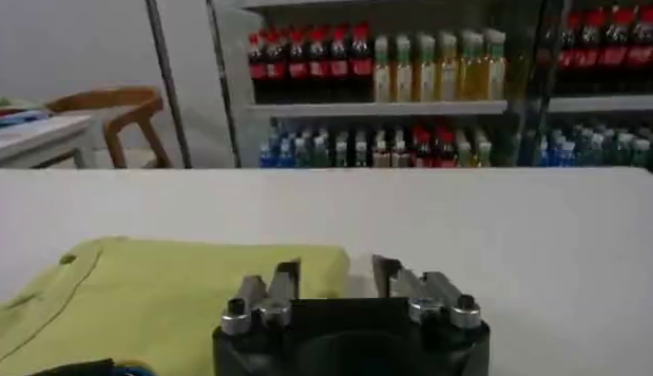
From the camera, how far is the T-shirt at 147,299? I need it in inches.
11.7 in.
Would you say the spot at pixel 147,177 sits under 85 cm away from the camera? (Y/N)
Y
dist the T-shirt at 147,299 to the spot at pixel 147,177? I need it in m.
About 0.303 m apart.
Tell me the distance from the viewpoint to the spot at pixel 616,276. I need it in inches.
11.3 in.
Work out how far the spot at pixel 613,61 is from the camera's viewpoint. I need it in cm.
Somewhere near 104.7 cm.
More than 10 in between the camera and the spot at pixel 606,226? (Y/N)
Y
